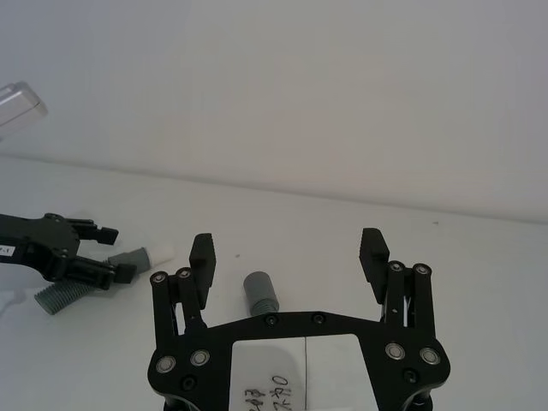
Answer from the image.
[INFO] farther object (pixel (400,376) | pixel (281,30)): pixel (281,30)
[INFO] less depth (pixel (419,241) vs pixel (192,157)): pixel (419,241)
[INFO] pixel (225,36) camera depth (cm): 39.7
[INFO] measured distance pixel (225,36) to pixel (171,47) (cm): 7.3
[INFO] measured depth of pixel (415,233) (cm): 42.6
